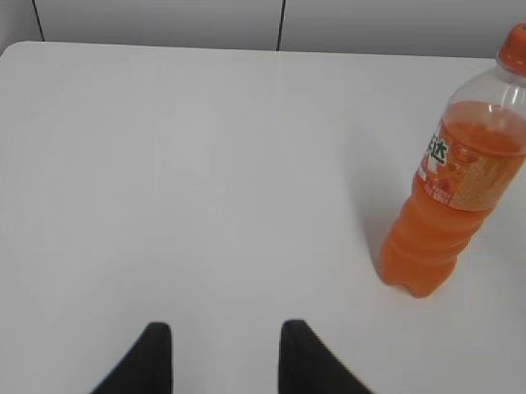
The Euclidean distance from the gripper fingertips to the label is 10.8 inches.
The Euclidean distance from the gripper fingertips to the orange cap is 11.0 inches.
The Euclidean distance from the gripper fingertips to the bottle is 10.5 inches.
